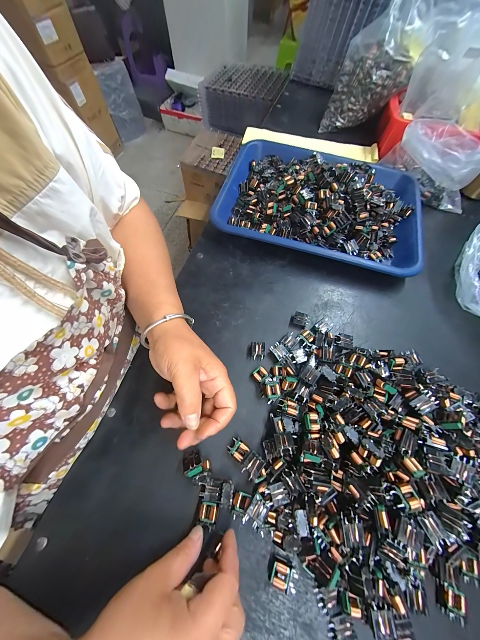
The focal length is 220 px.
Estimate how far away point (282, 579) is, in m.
0.204
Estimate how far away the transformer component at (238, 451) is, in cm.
25.0
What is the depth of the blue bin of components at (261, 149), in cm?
38.9
